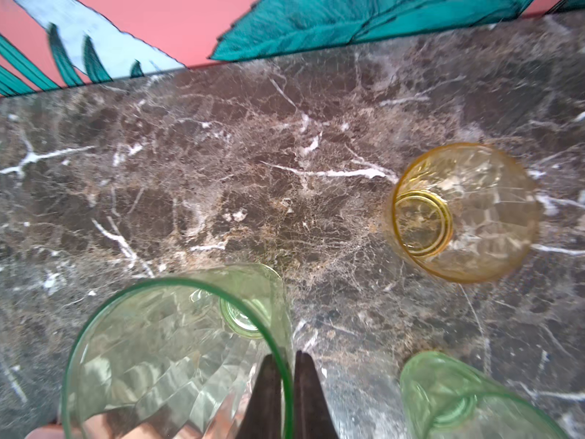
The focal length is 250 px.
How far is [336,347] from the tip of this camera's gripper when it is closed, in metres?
0.176

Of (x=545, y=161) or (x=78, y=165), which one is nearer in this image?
(x=545, y=161)

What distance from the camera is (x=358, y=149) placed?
263 millimetres

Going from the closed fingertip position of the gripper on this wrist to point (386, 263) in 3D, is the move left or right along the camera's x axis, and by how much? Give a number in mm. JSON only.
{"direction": "right", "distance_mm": 98}

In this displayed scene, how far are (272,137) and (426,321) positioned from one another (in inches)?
9.29

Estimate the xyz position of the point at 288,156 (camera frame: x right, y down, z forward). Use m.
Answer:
(-0.005, -0.064, 0.273)

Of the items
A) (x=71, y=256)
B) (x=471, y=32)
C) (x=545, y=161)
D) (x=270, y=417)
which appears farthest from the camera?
(x=71, y=256)

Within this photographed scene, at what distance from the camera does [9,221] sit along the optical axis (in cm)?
32.2

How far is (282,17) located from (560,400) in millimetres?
421

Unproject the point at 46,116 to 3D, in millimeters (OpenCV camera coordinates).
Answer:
(-334, -132, 327)

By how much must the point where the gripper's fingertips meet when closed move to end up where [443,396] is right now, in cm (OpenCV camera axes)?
(10.1, 5.3, 6.6)

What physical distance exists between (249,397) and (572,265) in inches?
11.53

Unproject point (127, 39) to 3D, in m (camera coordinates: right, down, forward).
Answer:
(-0.187, -0.190, 0.278)

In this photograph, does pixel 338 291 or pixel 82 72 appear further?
pixel 82 72

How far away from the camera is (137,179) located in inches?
11.74

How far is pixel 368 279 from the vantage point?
249 millimetres

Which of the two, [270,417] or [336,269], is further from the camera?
[336,269]

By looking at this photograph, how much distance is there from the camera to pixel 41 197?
1.040 feet

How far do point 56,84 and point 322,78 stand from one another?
0.371 metres

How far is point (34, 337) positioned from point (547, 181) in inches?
23.44

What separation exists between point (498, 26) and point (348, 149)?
0.179 m

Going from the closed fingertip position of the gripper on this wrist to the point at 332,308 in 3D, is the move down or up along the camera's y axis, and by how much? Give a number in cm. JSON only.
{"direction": "down", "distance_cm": 3.2}

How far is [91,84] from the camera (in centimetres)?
34.4

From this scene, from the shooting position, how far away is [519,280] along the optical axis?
0.231 metres

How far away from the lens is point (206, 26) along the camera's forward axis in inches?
10.54

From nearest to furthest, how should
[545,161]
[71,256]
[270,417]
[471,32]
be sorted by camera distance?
[270,417], [545,161], [471,32], [71,256]

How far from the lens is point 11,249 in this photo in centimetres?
31.7
